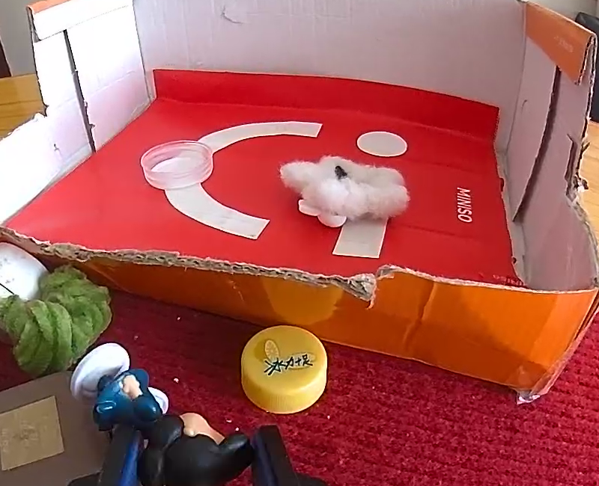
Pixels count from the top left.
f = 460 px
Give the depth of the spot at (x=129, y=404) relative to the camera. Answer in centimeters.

10.8

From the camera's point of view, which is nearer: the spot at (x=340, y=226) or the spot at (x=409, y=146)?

spot at (x=340, y=226)

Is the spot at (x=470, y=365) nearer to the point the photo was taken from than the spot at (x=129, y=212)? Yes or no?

Yes

